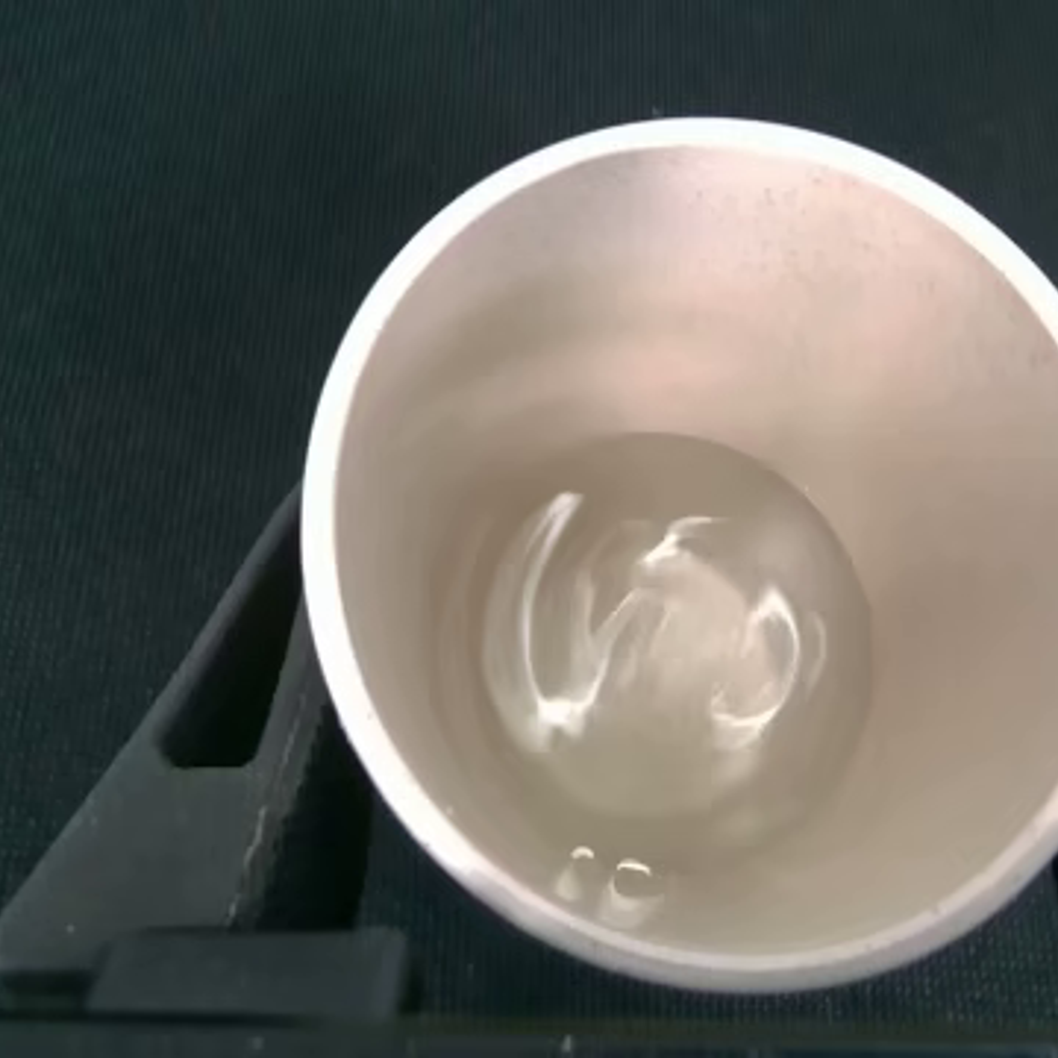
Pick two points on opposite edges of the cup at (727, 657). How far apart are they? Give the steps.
Physical size ≈ 7.0 cm
Edge pixels: (727, 121), (727, 988)
Size in pixels = 988 - 121 = 867 px
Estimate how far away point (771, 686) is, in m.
0.120
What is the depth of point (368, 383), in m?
0.077
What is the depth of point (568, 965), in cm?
15.5
